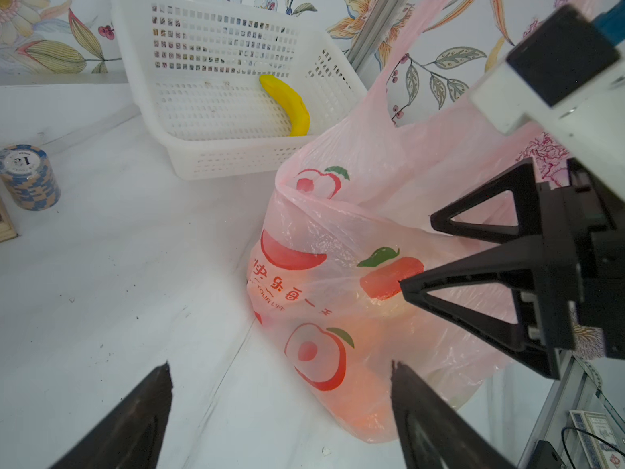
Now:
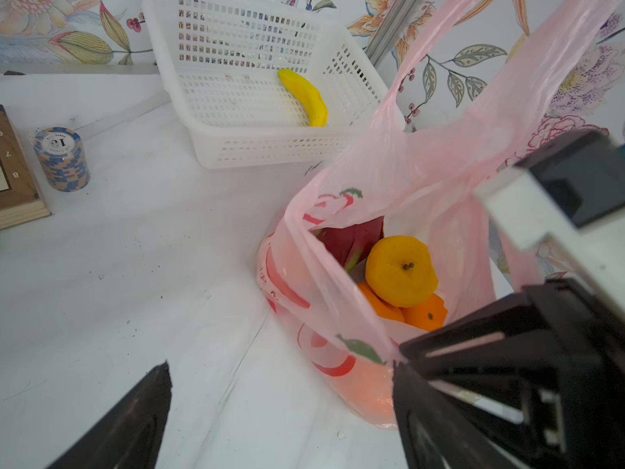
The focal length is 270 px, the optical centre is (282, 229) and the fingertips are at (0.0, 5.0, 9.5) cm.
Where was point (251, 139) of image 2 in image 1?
[227, 152]
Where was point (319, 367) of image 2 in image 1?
[307, 379]
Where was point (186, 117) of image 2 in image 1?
[156, 131]
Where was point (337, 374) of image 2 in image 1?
[326, 388]
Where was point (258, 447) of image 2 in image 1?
out of view
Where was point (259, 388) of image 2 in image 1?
[242, 408]
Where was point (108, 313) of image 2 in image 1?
[79, 337]
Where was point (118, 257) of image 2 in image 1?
[90, 278]
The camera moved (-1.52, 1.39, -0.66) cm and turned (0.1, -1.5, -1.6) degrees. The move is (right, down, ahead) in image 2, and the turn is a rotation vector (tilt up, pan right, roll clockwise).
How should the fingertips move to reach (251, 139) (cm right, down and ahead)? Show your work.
Same point in image 1: (227, 152)
Lens distortion: small
Without the rotation = (227, 152) rotated by (-0.1, 1.5, 1.6) degrees = (236, 151)
Disparity in x = 236 - 251 = -15 px
Pixels from centre = 236 - 282 = -46 px
Depth = (focal length · move right - pixels from centre · move ahead) / disparity = (270 · (-1.52) - (-46) · (-0.66)) / (-15) = (-410.4 - 30.36) / (-15) = -440.76 / (-15) = 29.4 cm
Right of the camera ≈ -3.4 cm
Down from the camera ≈ -9.1 cm
Offset = (right, down, depth) - fingertips = (-3.4, -9.1, 29.4) - (0.0, 5.0, 9.5) = (-3.4, -14.1, 19.9) cm
Would closing now pinch that exact spot? no
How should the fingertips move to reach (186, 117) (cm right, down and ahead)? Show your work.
Same point in image 1: (156, 131)
Lens distortion: small
Without the rotation = (156, 131) rotated by (-0.1, 1.5, 1.6) degrees = (167, 129)
Disparity in x = 167 - 186 = -19 px
Pixels from centre = 167 - 282 = -115 px
Depth = (focal length · move right - pixels from centre · move ahead) / disparity = (270 · (-1.52) - (-115) · (-0.66)) / (-19) = (-410.4 - 75.9) / (-19) = -486.3 / (-19) = 25.6 cm
Right of the camera ≈ -9.1 cm
Down from the camera ≈ -9.9 cm
Offset = (right, down, depth) - fingertips = (-9.1, -9.9, 25.6) - (0.0, 5.0, 9.5) = (-9.1, -14.9, 16.1) cm
Would closing now pinch that exact spot? no
